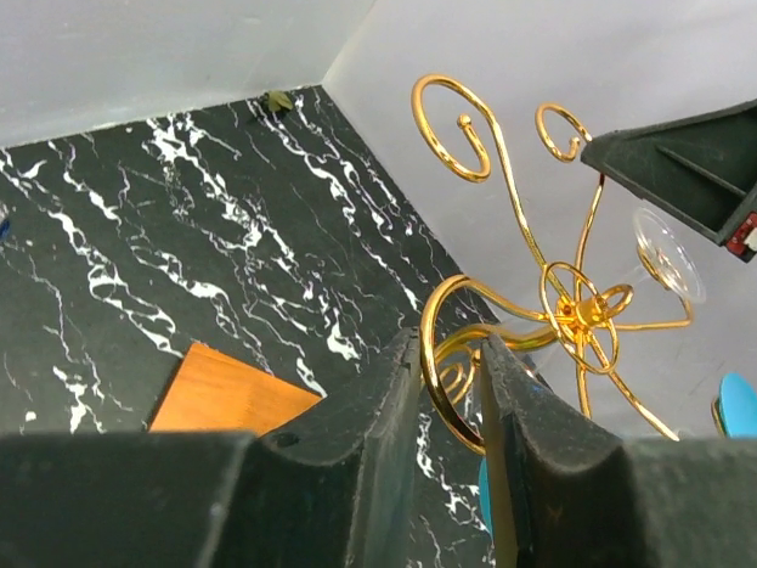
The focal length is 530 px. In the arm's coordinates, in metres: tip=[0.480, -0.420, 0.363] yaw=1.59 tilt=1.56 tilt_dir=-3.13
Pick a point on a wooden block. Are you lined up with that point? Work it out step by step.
Wooden block: at (225, 397)
Where the gripper would land if lowered straight down: (127, 550)
Error right in the image ≈ 0.026 m
Error up in the image ≈ 0.114 m
Image right, in the arm's axes = (cos(yaw), sin(yaw)) = (cos(1.59), sin(1.59)) = (-0.019, 1.000)
Image up, in the arm's axes = (-sin(yaw), cos(yaw)) = (-1.000, -0.019)
Move = error right × image right + error up × image up = 0.026 × (-0.019, 1.000) + 0.114 × (-1.000, -0.019) = (-0.114, 0.024) m
Goal = tip + move = (0.480, -0.420) + (-0.114, 0.024) = (0.366, -0.396) m
Distance to move = √((-0.114)² + 0.024²) = 0.116 m
Lined up (within 0.02 m)? 0.116 ≥ 0.02, so no
